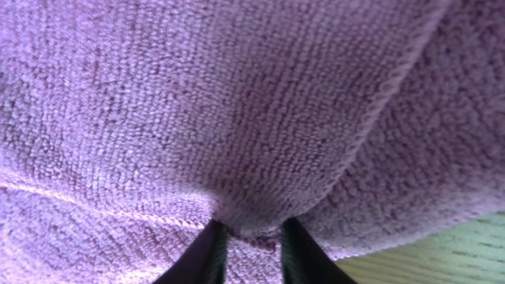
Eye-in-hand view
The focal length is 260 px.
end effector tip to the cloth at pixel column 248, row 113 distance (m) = 0.047
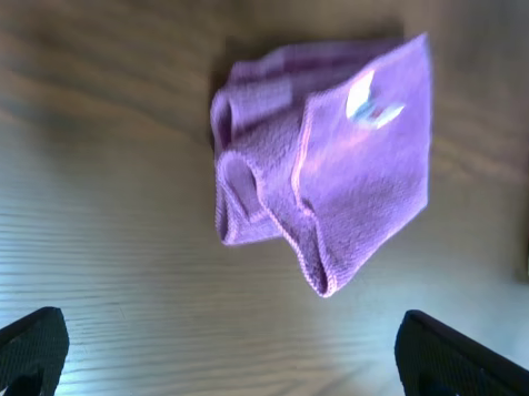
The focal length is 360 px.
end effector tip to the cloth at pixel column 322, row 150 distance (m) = 0.144
